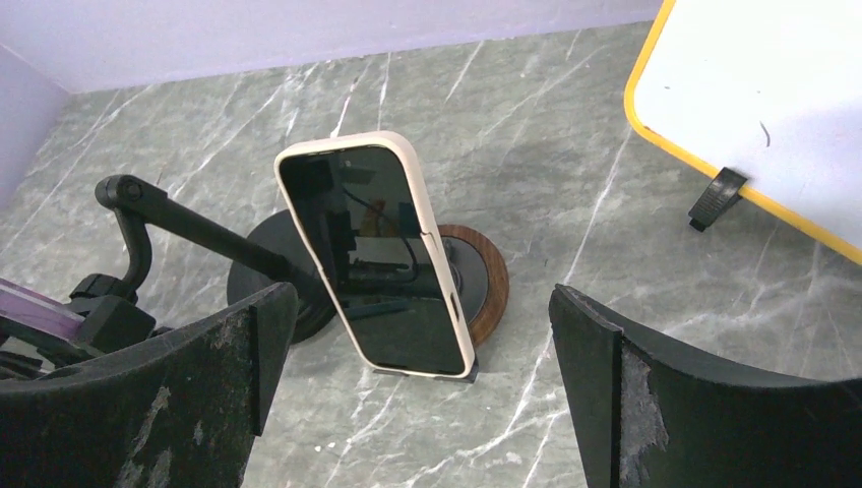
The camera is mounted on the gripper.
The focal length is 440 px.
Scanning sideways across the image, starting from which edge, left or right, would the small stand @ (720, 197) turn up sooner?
Right.

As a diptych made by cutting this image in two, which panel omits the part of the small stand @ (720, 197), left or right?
Left.

